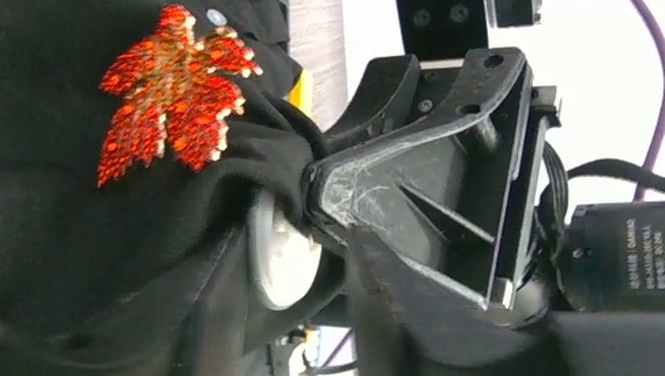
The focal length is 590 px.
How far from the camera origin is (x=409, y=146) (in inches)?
7.04

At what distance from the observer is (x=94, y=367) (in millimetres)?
70

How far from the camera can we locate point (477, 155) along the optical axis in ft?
0.69

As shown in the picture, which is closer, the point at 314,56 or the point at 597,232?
the point at 597,232

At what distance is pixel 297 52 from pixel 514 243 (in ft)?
1.33

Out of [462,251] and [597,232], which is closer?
[462,251]

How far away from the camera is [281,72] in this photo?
365mm

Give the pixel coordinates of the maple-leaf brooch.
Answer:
[168, 102]

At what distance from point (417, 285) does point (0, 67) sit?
176 millimetres

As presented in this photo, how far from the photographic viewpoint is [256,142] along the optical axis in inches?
6.07

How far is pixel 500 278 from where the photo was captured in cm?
20.1

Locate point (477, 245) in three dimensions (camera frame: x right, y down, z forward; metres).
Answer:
(0.048, 0.019, 0.199)

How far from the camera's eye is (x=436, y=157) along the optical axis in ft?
0.64

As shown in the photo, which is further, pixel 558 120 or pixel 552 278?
pixel 552 278

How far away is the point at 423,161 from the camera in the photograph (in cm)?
18.8

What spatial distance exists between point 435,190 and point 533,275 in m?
0.09

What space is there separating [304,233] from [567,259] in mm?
159

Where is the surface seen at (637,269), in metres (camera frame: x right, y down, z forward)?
(0.127, 0.034, 0.253)
